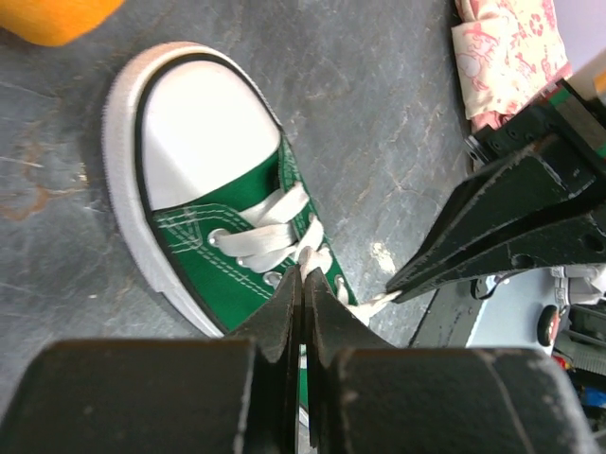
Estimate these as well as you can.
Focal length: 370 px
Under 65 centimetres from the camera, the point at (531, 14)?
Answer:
yes
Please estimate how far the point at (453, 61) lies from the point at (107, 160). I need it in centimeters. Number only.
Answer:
37.3
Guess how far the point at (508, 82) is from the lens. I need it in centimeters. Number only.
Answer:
38.5
